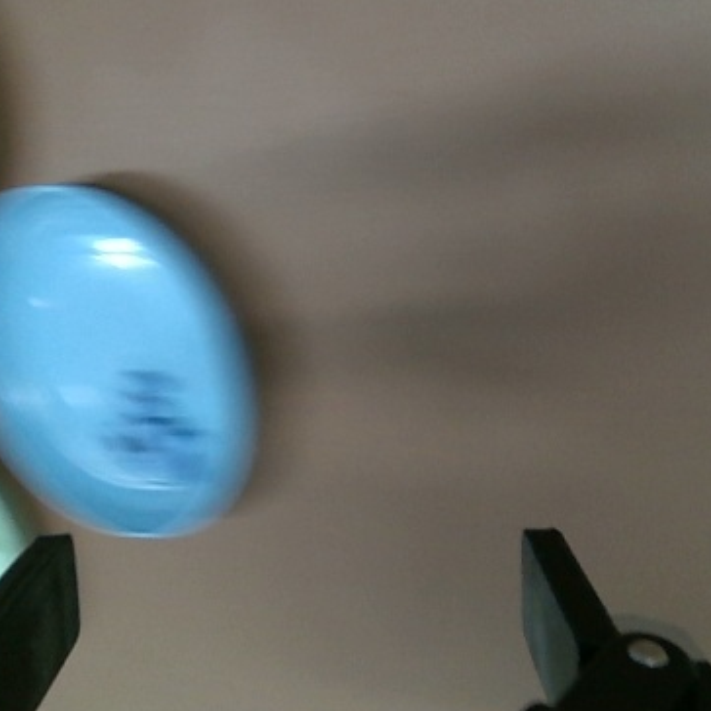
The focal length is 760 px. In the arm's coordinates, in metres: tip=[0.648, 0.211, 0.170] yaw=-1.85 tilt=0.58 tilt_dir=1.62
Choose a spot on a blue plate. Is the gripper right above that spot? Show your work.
Blue plate: pixel (100, 338)
Going straight down, the gripper lands at: (538, 311)
Gap right in the picture: about -0.227 m
Gap up in the picture: about -0.049 m
Picture right, in the arm's axes = (cos(yaw), sin(yaw)) = (cos(-1.85), sin(-1.85)) = (-0.276, -0.961)
Picture up, in the arm's axes = (-sin(yaw), cos(yaw)) = (0.961, -0.276)
Move = gap right * picture right + gap up * picture up = -0.227 * (-0.276, -0.961) + (-0.049) * (0.961, -0.276) = (0.016, 0.232) m
Goal = tip + move = (0.648, 0.211) + (0.016, 0.232) = (0.664, 0.443) m
Length of the move = sqrt(0.016^2 + 0.232^2) = 0.233 m
Lined up (within 0.02 m)? 0.233 >= 0.02, so no
